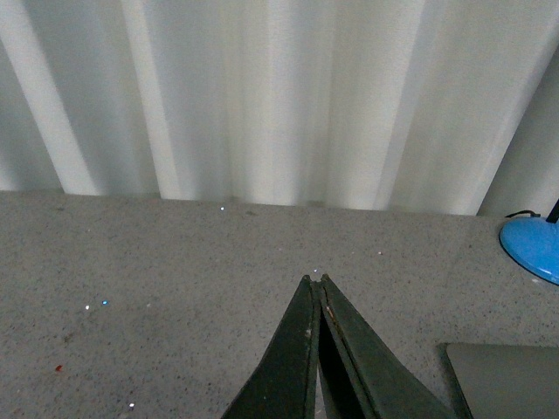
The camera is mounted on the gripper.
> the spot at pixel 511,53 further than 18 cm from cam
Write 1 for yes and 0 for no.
1
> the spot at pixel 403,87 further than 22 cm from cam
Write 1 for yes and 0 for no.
1
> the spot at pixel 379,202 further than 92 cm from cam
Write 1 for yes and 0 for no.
0
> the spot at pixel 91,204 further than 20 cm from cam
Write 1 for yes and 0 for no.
1
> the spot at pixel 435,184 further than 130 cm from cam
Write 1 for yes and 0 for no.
0
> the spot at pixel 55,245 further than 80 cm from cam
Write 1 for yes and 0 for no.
0
